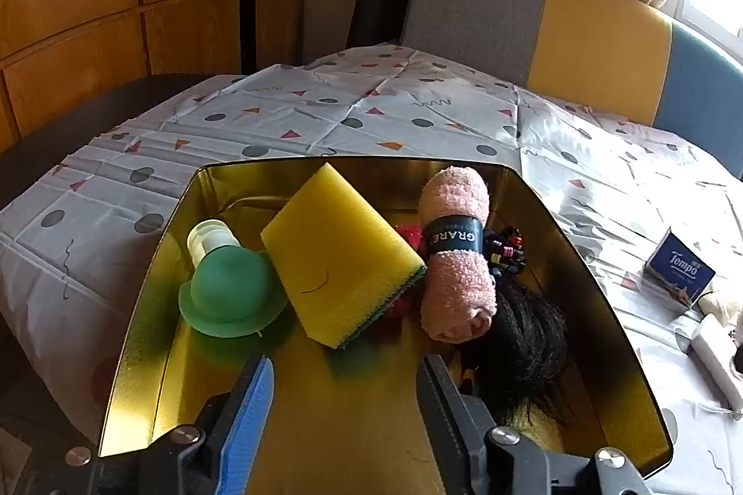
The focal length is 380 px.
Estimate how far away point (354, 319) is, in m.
0.195
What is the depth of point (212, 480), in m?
0.063
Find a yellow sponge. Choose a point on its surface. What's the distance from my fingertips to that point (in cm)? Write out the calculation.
Where the fingertips would meet: at (343, 360), depth ≈ 13.1 cm
Yellow sponge: at (340, 259), depth ≈ 19.8 cm
Forward = object depth − fingertip depth = 19.8 − 13.1 = 6.7 cm
Right of the fingertips ≈ -0.2 cm
Down from the fingertips ≈ -3.6 cm
Distance = √(forward² + right² + down²) = √(6.7² + (-0.2)² + (-3.6)²) = 7.6 cm
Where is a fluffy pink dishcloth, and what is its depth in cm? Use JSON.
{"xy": [458, 306], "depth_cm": 20.2}
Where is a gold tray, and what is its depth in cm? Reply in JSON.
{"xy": [343, 491], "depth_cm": 16.7}
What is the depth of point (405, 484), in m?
0.170
